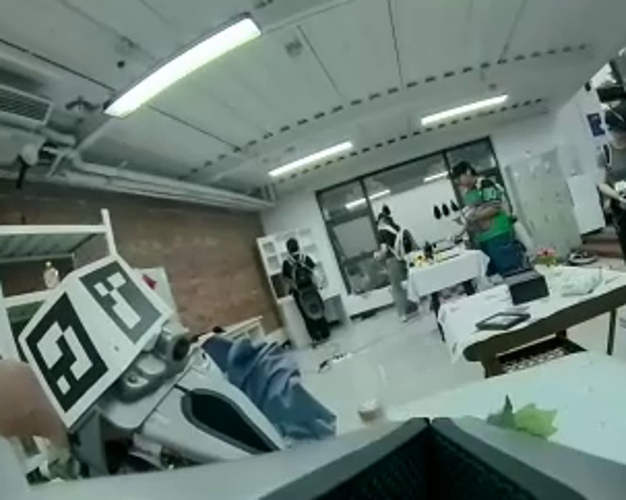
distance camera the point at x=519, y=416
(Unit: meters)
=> Roughly 0.2 metres from the viewpoint.
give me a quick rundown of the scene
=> It's a tilted wide-angle view of a workshop-like room with white walls, a brick-coloured wall on the left and tables with white coverings on the right. A few people are standing in the background, one in a green top. Up close there's a grey device with black-and-white square markers, some blue fabric and a dark open container along the bottom edge.
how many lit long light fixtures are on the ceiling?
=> There are three lit long fixtures on the ceiling.
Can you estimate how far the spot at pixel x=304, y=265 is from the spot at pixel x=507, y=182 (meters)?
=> Roughly 3.2 metres.
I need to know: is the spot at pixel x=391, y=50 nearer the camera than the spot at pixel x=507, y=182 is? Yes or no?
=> Yes.
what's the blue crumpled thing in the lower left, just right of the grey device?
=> Crumpled blue fabric
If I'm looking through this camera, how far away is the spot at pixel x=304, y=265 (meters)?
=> About 4.8 metres from the camera.
